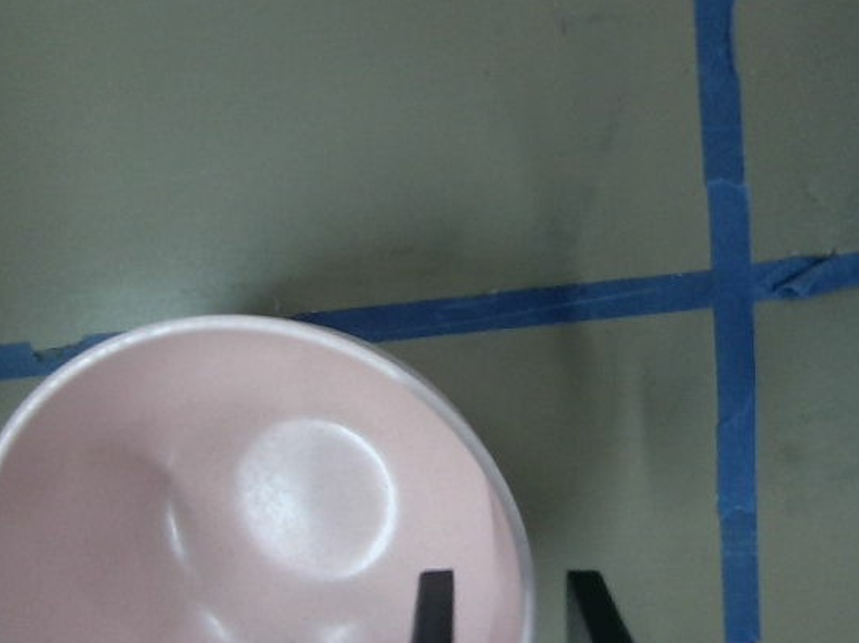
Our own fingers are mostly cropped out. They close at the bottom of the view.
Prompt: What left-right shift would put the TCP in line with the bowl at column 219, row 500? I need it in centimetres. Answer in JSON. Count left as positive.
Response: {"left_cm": 7.5}

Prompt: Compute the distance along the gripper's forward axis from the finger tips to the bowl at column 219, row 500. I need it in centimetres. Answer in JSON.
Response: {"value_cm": 3.9}

